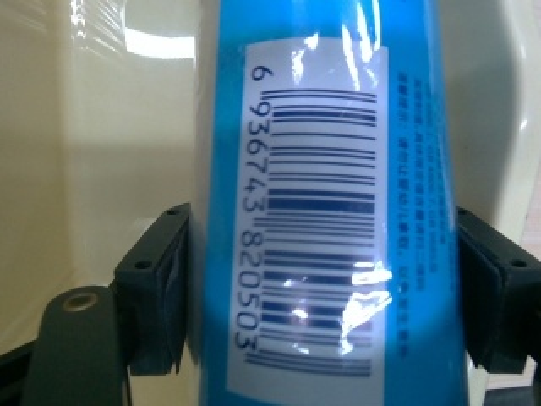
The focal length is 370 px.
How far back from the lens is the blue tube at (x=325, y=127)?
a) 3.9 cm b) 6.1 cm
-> b
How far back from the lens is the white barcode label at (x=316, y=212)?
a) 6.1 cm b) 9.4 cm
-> a
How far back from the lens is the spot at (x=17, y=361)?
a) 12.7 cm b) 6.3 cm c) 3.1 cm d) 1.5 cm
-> b
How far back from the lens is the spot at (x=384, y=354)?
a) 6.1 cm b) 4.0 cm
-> a
